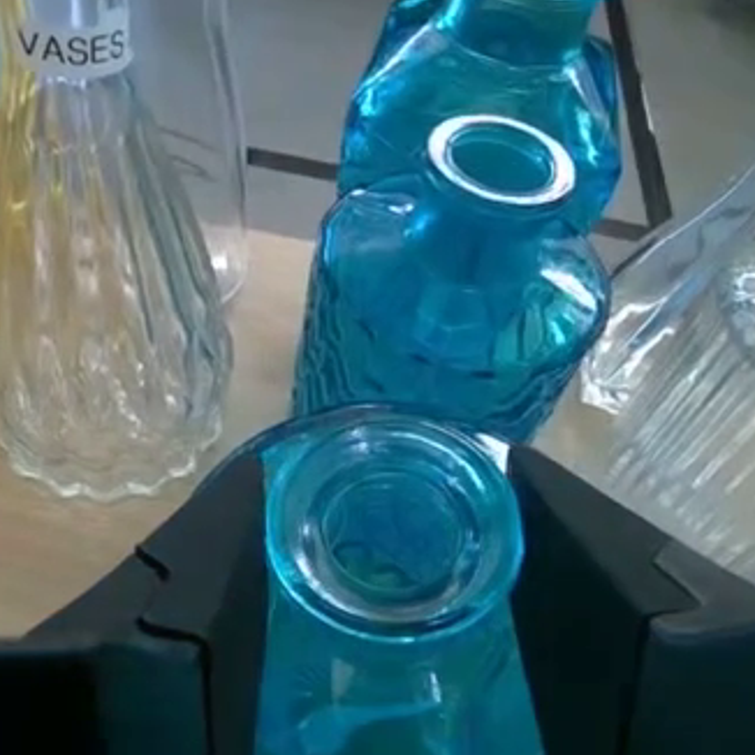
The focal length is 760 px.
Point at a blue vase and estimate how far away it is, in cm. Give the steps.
Position in the image: (457, 304)
Opposite edges: (316, 254), (607, 292)
Apparent size = √((607 − 316)² + (292 − 254)²) = 293 px
Physical size ≈ 6.0 cm
Distance = focal length × physical size ÷ apparent size = 760 × 6.0 ÷ 293 = 15.6 cm
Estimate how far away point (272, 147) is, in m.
1.890
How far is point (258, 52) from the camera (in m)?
2.192
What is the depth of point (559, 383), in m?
0.155
